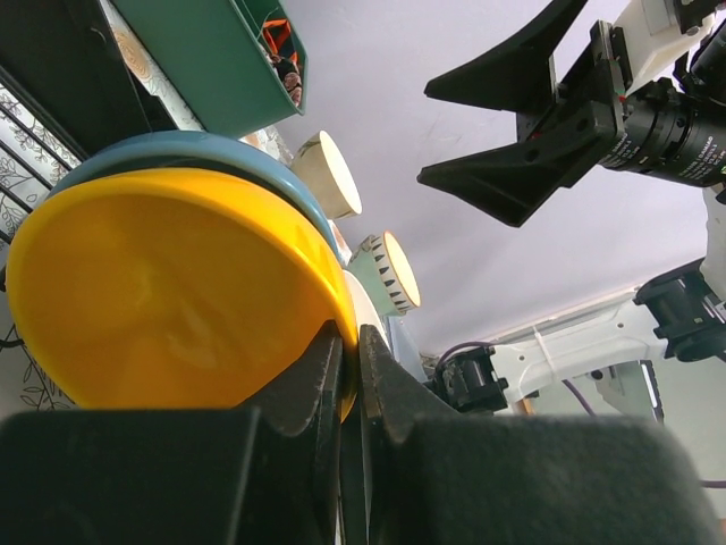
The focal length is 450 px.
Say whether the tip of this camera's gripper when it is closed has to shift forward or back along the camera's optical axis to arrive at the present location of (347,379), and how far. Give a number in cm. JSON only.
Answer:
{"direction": "back", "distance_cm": 5.0}

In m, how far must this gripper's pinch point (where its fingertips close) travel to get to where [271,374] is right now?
0.042

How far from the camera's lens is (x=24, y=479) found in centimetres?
3.1

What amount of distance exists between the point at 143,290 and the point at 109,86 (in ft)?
0.296

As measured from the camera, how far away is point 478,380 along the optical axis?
561mm

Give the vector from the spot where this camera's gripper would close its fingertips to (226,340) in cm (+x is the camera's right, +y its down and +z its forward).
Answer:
(-4.9, 0.7, 2.7)

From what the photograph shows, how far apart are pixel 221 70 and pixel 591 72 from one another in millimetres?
272

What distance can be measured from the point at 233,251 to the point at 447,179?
0.189 m

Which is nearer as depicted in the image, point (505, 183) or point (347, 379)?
point (347, 379)

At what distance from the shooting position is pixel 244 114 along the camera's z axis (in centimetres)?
38.4

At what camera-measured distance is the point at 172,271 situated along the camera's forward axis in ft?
0.544

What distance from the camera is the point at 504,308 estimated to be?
89.7cm

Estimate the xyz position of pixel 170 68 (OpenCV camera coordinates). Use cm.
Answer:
(-14.9, -16.9, 35.9)

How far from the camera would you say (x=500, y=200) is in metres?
0.311

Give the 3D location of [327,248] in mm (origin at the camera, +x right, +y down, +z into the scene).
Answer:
(-8, -9, 139)

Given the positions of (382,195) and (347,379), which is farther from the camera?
(382,195)

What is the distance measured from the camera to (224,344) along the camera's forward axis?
0.577 feet

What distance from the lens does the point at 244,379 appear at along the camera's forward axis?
6.80 inches

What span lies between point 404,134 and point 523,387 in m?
0.394

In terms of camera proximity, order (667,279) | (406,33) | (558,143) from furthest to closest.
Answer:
1. (406,33)
2. (667,279)
3. (558,143)

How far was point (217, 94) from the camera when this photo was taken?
373mm

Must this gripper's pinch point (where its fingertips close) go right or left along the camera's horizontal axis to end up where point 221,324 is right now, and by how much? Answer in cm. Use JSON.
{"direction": "left", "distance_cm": 5.1}

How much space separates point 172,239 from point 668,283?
0.567 metres

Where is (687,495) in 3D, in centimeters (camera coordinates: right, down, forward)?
(2.5, 1.6, 3.2)

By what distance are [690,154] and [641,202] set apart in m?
0.546

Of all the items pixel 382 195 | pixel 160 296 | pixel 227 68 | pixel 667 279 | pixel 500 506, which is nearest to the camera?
pixel 500 506

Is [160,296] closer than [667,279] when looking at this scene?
Yes
